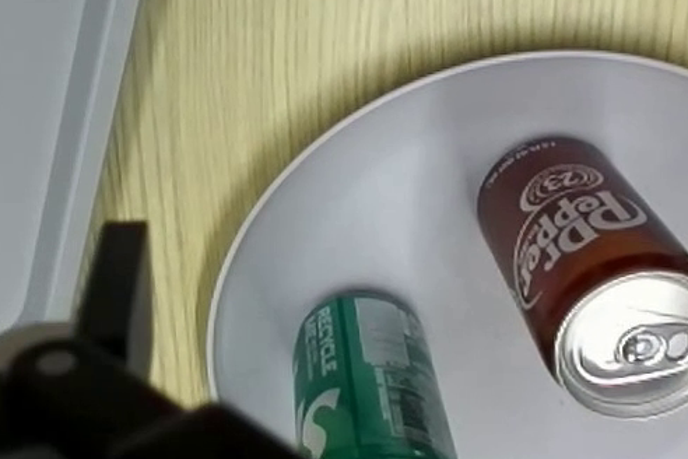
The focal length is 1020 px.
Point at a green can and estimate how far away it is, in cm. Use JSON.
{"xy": [367, 378], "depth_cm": 37.1}
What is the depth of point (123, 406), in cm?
10.5
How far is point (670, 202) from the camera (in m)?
0.409
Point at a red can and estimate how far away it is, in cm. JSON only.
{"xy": [581, 265], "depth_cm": 31.5}
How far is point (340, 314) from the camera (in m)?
0.410
